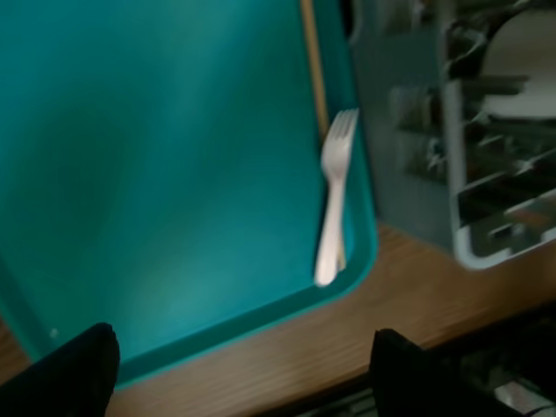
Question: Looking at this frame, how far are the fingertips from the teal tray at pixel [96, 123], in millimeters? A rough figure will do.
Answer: roughly 216 mm

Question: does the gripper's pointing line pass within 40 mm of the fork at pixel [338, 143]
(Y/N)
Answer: N

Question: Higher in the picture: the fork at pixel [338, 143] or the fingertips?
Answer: the fork at pixel [338, 143]

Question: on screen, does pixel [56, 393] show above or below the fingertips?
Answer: below

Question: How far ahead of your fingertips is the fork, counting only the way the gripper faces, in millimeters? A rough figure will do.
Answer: roughly 215 mm

